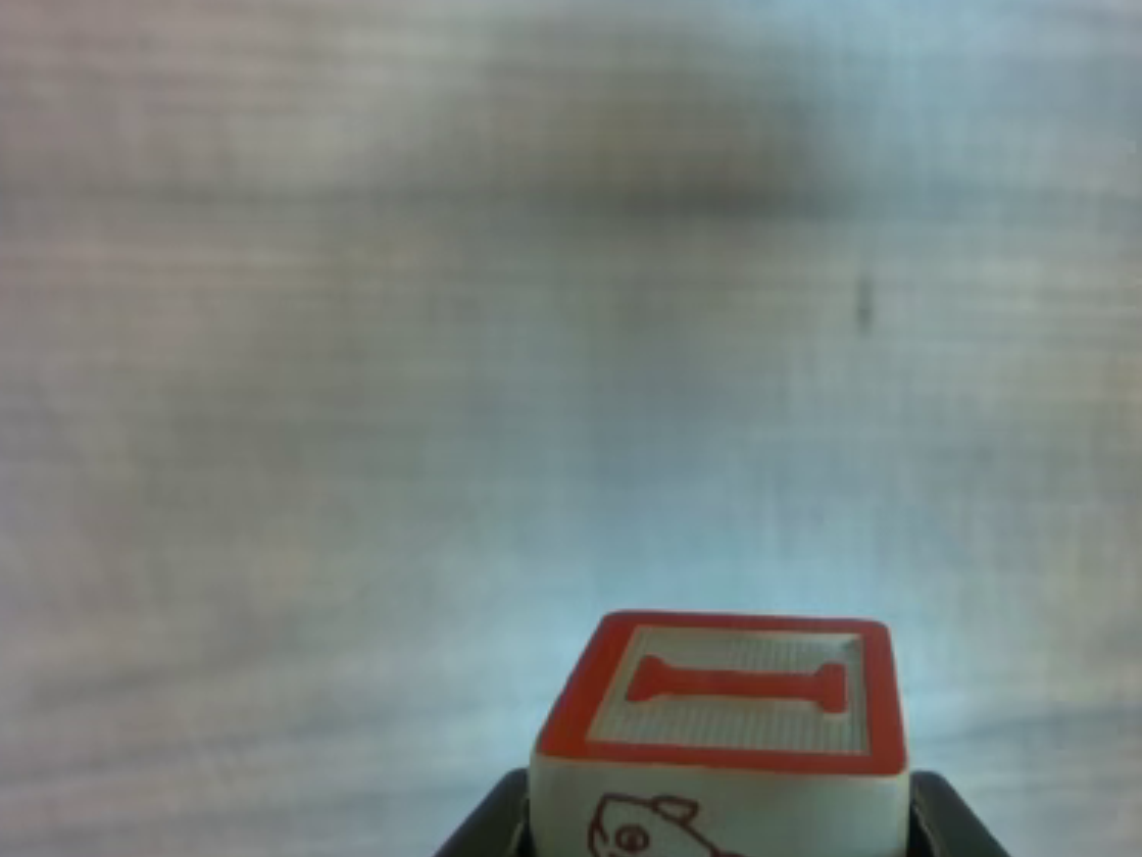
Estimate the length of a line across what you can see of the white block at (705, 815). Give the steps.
Physical span ≈ 3.0 cm
Edges: (531, 815), (907, 815)
Span in pixels = 907 − 531 = 376 px
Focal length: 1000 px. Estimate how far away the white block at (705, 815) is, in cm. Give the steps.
Distance = focal length × physical span / span in pixels = 1000 × 3.0 / 376 = 8.0 cm
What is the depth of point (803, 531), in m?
0.19
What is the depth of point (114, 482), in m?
0.19
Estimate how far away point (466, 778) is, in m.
0.22
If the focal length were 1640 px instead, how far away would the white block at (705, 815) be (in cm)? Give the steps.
Distance = focal length × physical span / span in pixels = 1640 × 3.0 / 376 = 13.1 cm
